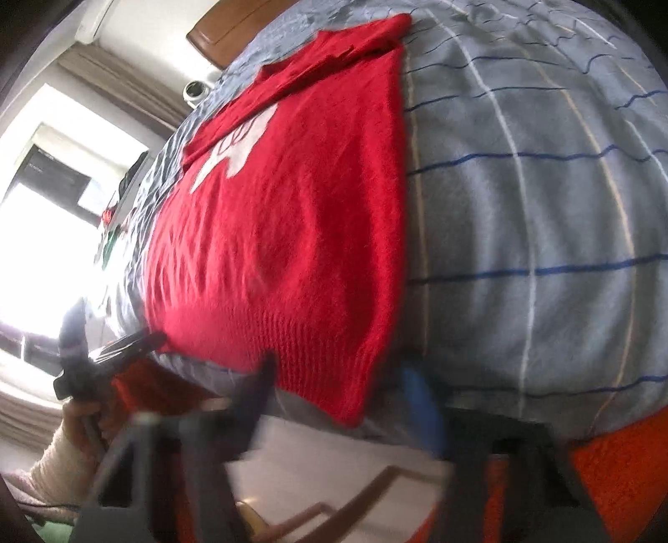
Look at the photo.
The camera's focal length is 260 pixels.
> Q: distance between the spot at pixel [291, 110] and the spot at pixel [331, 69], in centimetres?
Close to 6.5 centimetres.
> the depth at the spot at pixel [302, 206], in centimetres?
Maybe 12.7 centimetres.
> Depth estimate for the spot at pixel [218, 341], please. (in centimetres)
Its depth is about 16.6 centimetres.
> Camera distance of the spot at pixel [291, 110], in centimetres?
Somewhere near 17.6 centimetres.
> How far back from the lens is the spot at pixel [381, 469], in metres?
I'd say 0.494 metres.
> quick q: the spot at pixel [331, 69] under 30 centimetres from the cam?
yes
